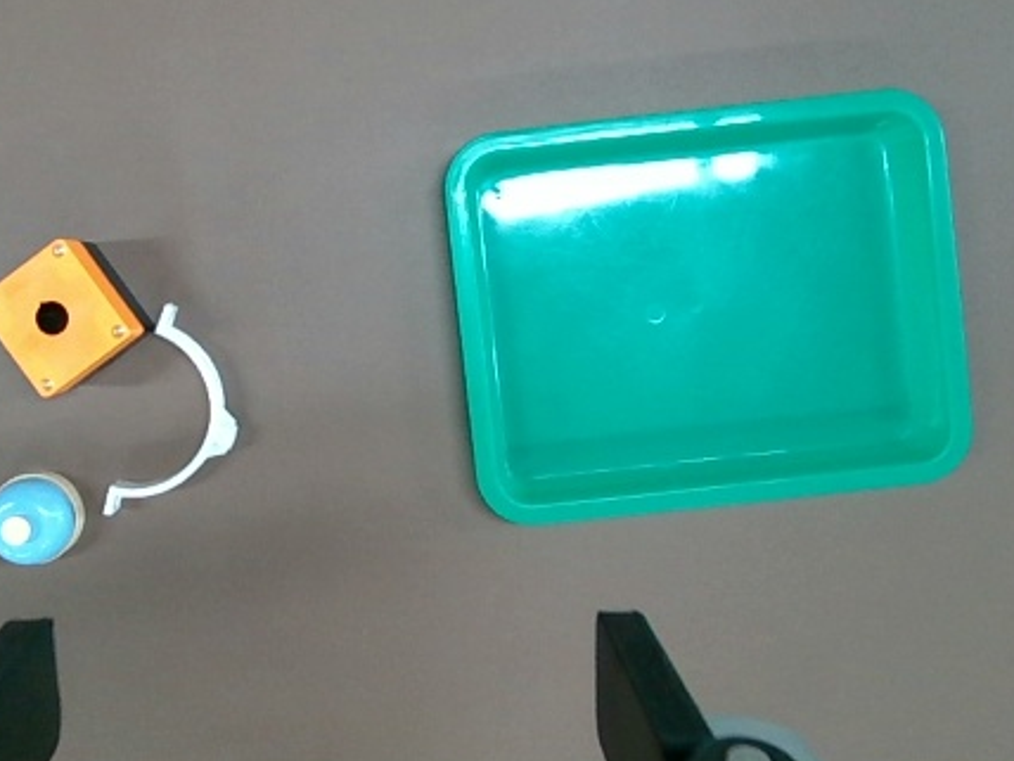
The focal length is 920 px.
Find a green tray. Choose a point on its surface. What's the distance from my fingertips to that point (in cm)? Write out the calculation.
Where the fingertips would meet: at (326, 631), depth ≈ 16.4 cm
Green tray: at (465, 321), depth ≈ 61.7 cm
Forward = object depth − fingertip depth = 61.7 − 16.4 = 45.3 cm
Right of the fingertips ≈ 6.3 cm
Down from the fingertips ≈ -4.4 cm
Distance = √(forward² + right² + down²) = √(45.3² + 6.3² + (-4.4)²) = 45.9 cm
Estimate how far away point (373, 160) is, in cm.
63.9
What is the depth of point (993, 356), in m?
0.632
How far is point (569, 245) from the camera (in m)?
0.637
